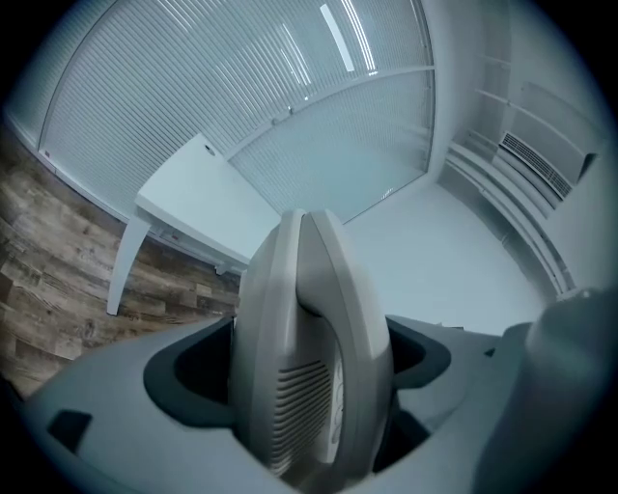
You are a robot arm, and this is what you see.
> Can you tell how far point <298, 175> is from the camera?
91.2 centimetres.
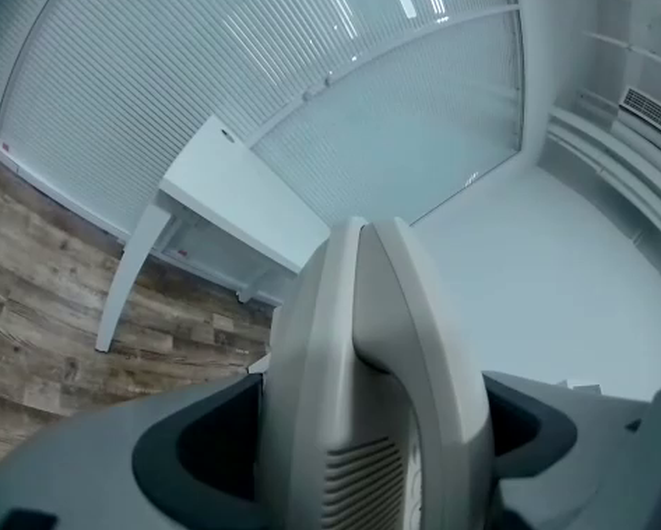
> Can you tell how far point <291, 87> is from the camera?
72.4 centimetres.
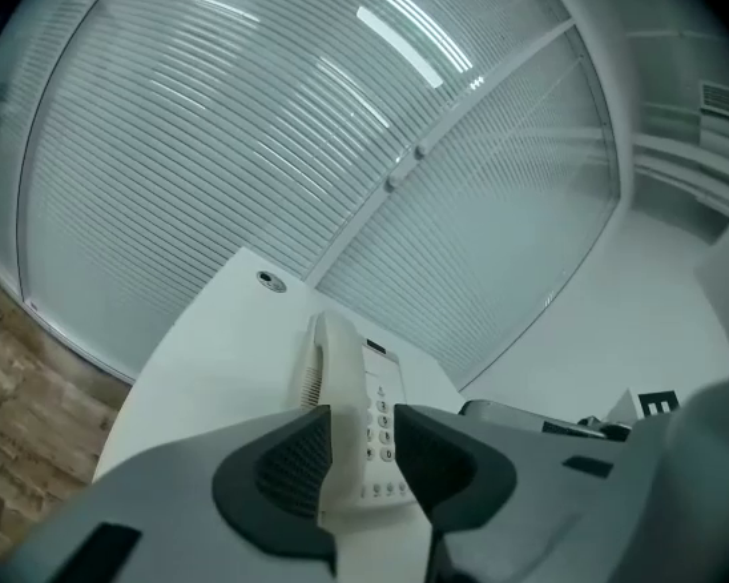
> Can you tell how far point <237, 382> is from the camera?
17.5 centimetres.
